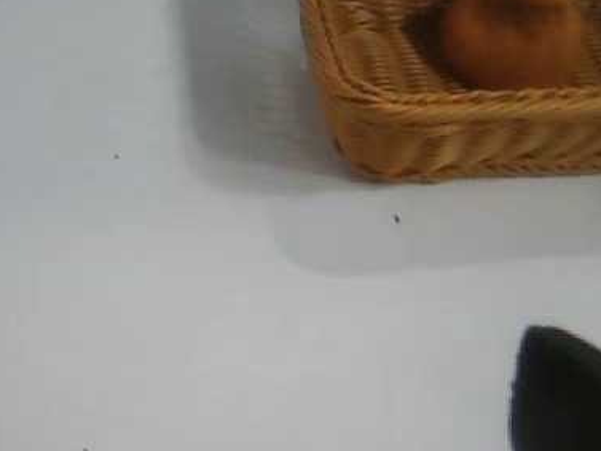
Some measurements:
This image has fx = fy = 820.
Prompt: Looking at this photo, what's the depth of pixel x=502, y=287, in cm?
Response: Depth: 44.6 centimeters.

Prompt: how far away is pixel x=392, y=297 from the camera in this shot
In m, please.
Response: 0.433 meters or so.

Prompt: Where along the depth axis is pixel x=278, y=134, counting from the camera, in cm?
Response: Roughly 49.7 centimeters.

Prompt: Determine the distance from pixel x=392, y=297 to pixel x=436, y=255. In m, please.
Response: The distance is about 0.038 meters.

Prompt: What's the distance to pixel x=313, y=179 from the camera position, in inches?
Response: That's 18.8 inches.

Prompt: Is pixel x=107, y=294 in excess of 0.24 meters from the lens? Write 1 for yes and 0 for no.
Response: 1

